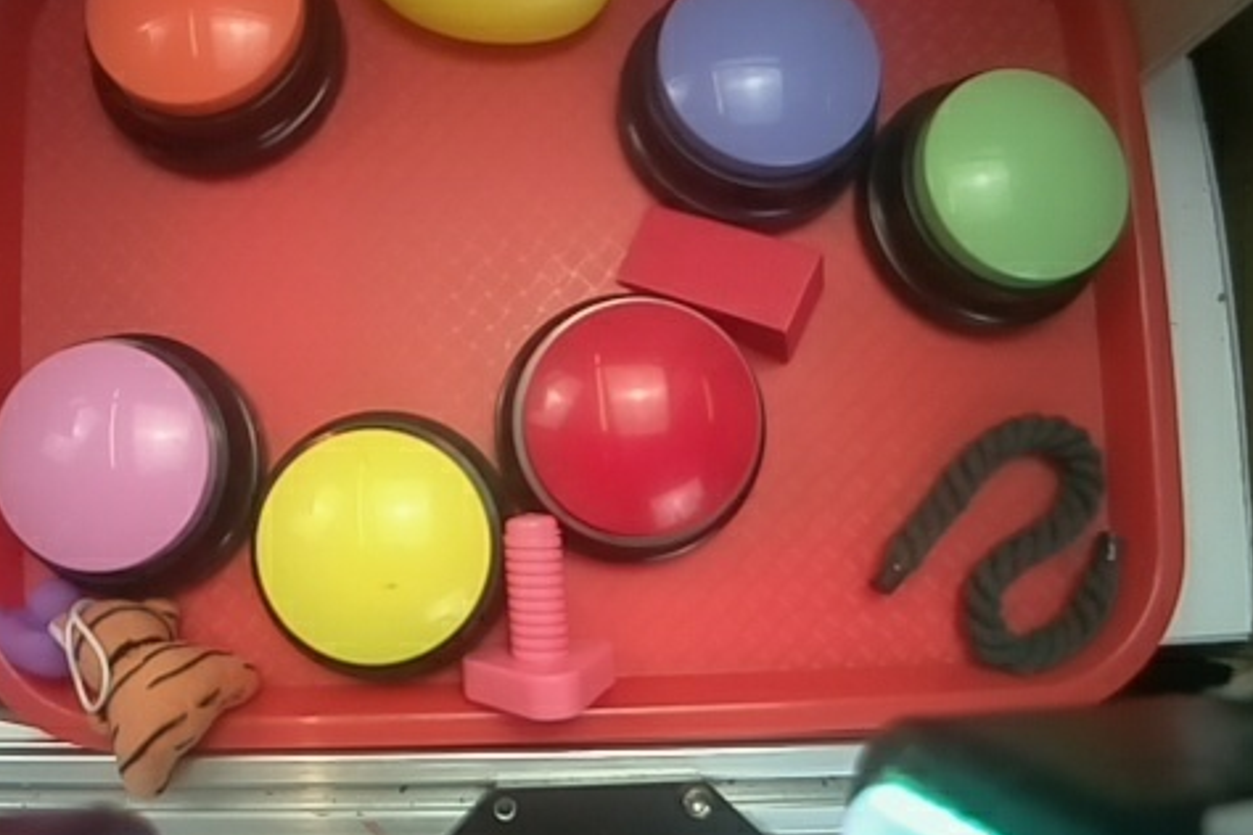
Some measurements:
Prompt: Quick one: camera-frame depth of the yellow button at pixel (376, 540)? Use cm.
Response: 26.2 centimetres

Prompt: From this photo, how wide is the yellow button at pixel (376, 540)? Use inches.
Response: 3.0 inches

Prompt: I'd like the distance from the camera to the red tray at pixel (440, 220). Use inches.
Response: 11.5 inches

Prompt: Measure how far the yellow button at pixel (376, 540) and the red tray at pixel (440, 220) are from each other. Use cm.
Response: 11.4 centimetres

